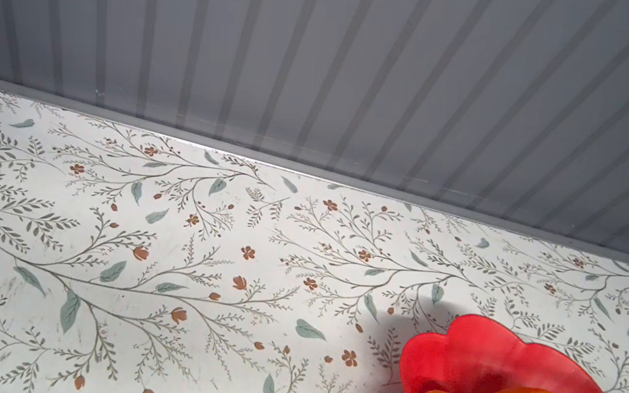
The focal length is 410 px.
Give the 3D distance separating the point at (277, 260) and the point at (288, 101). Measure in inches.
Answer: 8.1
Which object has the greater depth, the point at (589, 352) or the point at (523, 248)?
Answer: point at (523, 248)
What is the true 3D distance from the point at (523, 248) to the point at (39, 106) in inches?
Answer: 26.4
